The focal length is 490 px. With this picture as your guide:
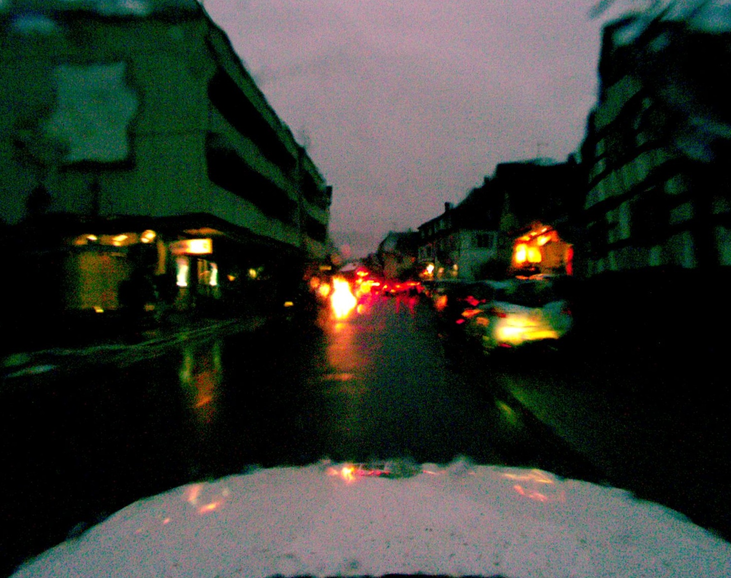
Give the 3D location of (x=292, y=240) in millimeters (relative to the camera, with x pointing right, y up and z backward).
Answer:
(-4702, 3054, -31493)

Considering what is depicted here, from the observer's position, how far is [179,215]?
59.7ft

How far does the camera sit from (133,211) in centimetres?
1827

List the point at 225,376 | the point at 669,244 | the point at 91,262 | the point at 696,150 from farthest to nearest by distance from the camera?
the point at 91,262 > the point at 669,244 > the point at 696,150 > the point at 225,376

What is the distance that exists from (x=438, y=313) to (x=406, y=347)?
13.3 metres

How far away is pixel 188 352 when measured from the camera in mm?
12585

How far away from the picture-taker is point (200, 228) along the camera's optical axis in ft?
60.0

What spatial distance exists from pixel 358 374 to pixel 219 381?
220cm

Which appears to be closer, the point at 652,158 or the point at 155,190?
the point at 652,158

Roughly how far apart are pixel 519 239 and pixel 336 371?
26.1 meters

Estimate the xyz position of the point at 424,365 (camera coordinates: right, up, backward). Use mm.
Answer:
(1051, -1341, -8768)

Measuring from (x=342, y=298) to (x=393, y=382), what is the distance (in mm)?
55634

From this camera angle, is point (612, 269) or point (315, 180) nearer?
point (612, 269)

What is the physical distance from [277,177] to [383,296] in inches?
810

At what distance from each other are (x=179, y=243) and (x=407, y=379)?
13721 mm

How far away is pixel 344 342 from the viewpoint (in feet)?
40.0

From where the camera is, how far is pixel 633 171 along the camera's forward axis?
43.8 ft

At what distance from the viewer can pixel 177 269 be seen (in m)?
19.2

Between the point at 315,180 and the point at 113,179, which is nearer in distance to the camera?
the point at 113,179

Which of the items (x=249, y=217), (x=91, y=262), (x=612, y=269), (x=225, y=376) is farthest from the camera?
(x=249, y=217)

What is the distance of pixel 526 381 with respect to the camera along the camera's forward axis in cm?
713

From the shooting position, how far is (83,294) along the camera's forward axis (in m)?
17.2

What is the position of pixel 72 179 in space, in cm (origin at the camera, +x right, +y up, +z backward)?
(-1086, 401, -1838)
